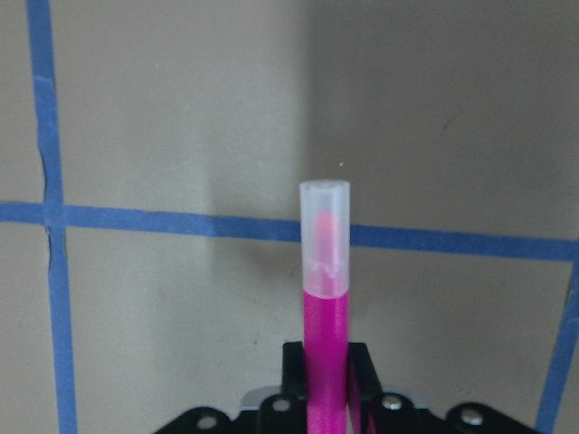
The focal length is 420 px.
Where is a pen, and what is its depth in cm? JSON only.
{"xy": [324, 199], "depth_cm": 13.4}
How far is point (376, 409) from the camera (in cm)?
11.0
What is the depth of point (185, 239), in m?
0.192
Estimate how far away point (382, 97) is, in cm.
17.5
